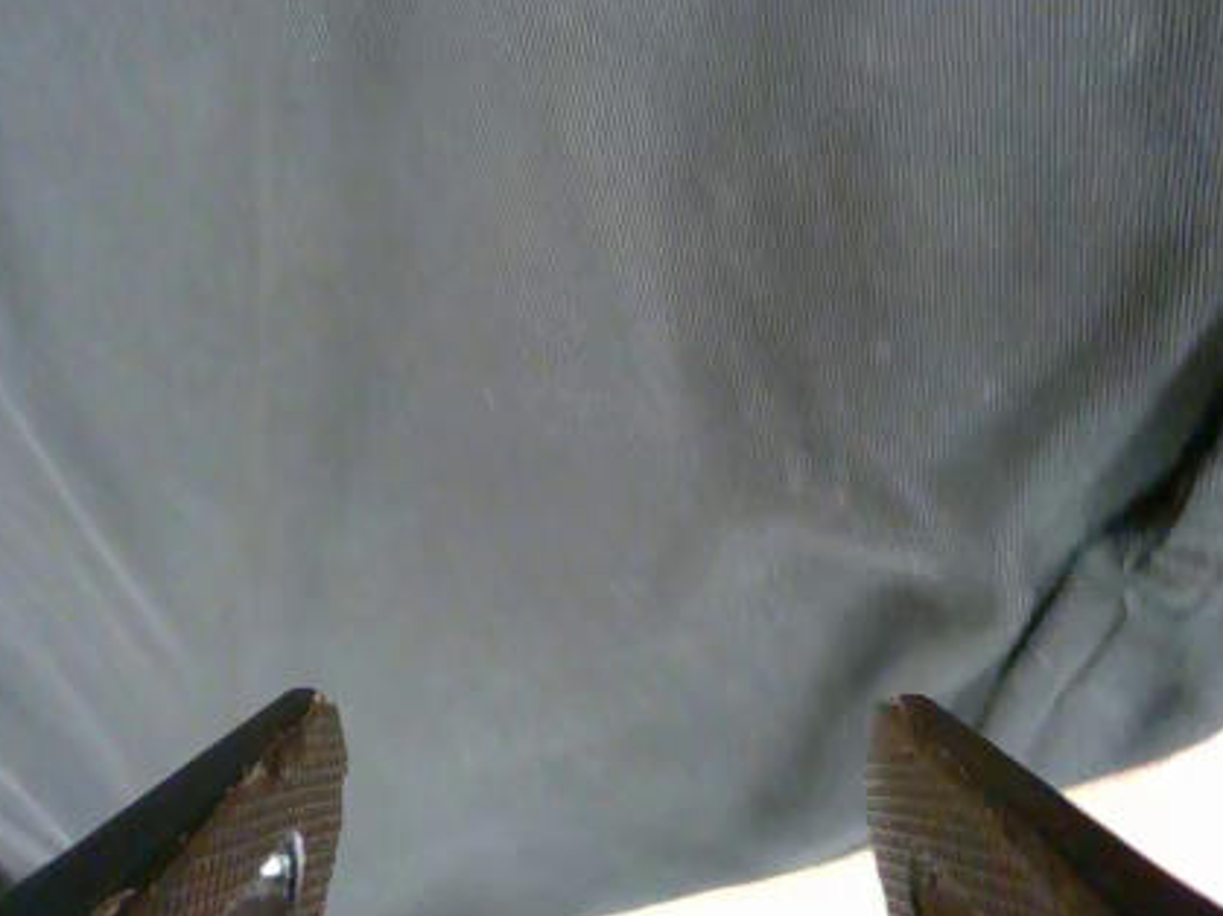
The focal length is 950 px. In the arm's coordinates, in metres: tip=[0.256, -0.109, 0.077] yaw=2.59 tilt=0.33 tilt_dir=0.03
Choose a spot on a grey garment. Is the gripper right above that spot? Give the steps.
Grey garment: at (614, 316)
Where the gripper would land: (742, 325)
Offset right in the picture: about -0.023 m
Offset up in the picture: about -0.002 m
Picture right, in the arm's axes = (cos(yaw), sin(yaw)) = (cos(2.59), sin(2.59)) = (-0.852, 0.524)
Picture up, in the arm's axes = (-sin(yaw), cos(yaw)) = (-0.524, -0.852)
Move = offset right * picture right + offset up * picture up = -0.023 * (-0.852, 0.524) + (-0.002) * (-0.524, -0.852) = (0.021, -0.010) m
New position = tip + move = (0.256, -0.109) + (0.021, -0.010) = (0.277, -0.119) m
Distance to move = sqrt(0.021^2 + (-0.010)^2) = 0.023 m
Lined up (within 0.02 m)? 0.023 >= 0.02, so no
